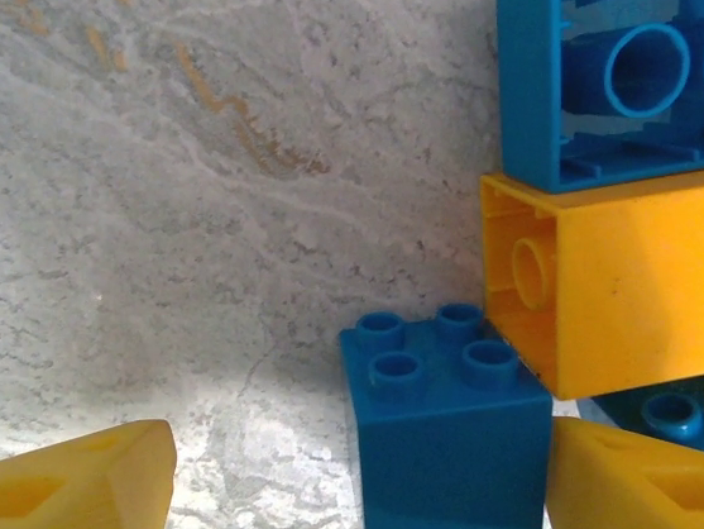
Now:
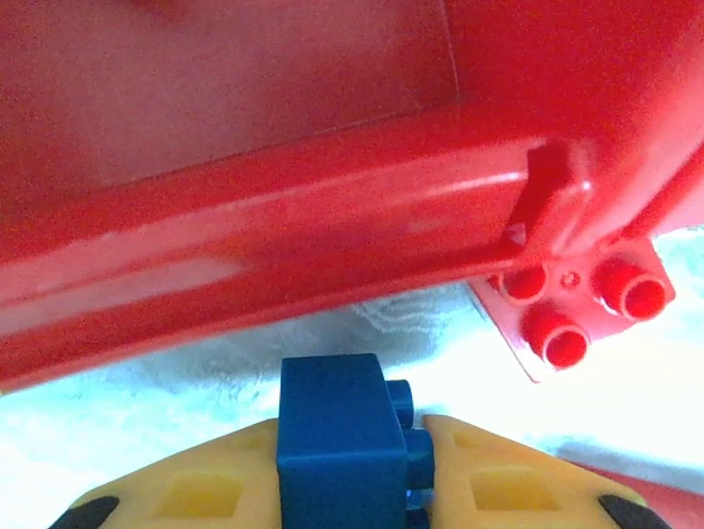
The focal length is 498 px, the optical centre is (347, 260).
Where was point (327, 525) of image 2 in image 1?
moved
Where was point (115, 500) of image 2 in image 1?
on the gripper
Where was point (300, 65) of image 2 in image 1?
out of view
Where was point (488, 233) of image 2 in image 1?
out of view
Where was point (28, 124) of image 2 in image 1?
out of view
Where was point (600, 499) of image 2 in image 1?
on the gripper
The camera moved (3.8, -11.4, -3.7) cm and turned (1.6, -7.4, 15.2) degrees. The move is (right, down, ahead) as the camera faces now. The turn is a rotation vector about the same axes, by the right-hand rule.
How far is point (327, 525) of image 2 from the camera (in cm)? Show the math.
In image 1: it moved, so can't triangulate
Depth ~ 7.2 cm
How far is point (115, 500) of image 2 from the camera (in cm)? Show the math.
In image 1: it moves with the camera, so can't triangulate
Depth ~ 6.3 cm
